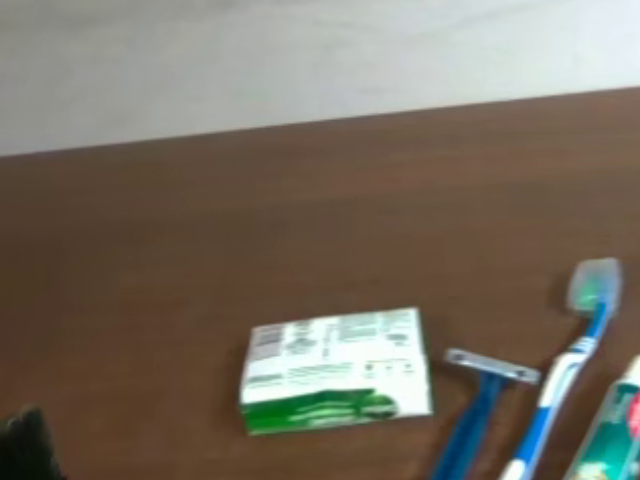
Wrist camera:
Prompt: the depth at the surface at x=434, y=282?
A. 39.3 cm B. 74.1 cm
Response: A

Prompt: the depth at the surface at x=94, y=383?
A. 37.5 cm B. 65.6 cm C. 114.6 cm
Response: A

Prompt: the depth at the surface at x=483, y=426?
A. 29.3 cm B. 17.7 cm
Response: A

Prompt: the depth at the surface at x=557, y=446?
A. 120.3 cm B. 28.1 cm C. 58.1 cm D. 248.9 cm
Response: B

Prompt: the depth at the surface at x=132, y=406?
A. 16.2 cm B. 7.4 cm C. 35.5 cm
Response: C

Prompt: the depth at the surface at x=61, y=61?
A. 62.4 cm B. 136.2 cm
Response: A

